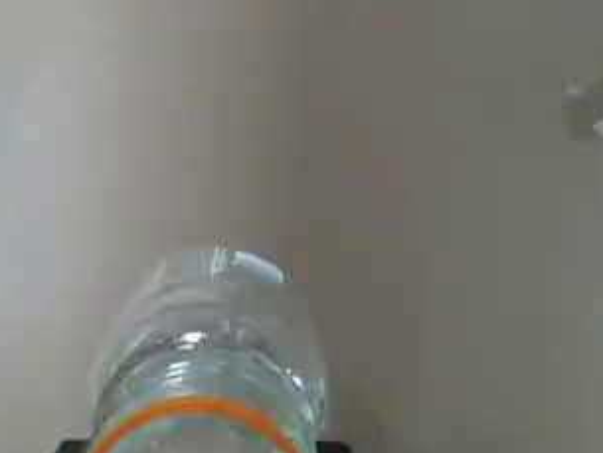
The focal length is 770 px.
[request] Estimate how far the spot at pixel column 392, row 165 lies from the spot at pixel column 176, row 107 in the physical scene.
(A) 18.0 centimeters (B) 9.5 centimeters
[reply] B
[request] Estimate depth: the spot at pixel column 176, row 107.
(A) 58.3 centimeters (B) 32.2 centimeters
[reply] B
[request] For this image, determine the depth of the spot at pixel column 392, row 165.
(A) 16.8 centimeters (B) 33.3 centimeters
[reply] B
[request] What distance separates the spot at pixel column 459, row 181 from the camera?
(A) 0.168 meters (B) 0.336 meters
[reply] B
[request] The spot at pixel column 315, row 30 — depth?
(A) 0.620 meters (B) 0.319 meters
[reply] B
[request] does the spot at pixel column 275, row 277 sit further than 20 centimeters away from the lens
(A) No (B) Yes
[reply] B
